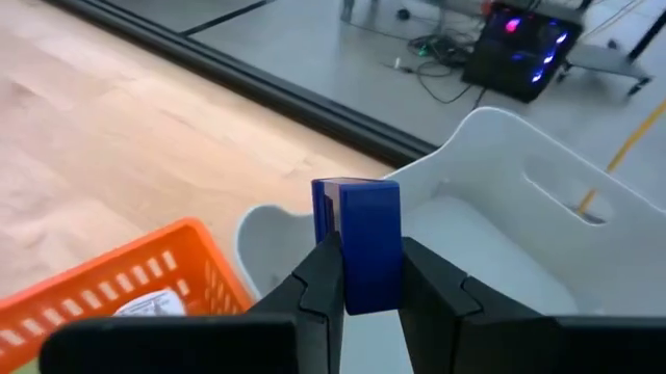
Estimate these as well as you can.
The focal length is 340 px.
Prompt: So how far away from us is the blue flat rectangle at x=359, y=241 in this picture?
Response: approximately 8.6 centimetres

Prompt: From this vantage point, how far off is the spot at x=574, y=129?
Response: approximately 187.8 centimetres

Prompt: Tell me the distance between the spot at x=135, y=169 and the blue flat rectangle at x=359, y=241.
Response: approximately 23.1 centimetres

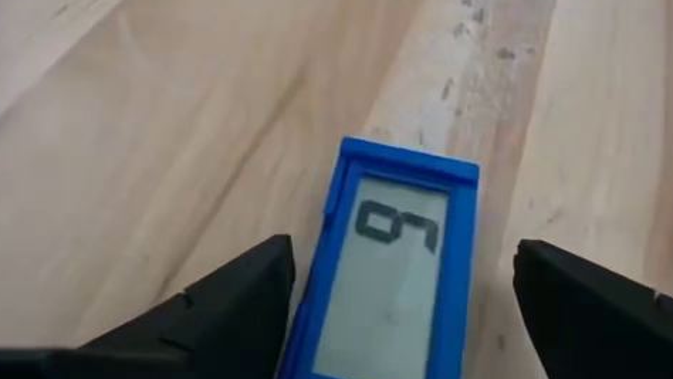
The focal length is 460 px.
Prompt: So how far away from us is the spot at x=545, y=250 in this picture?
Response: approximately 9.3 centimetres

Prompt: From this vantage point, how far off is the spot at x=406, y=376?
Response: approximately 8.7 centimetres

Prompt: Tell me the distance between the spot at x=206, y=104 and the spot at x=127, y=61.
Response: approximately 2.6 centimetres

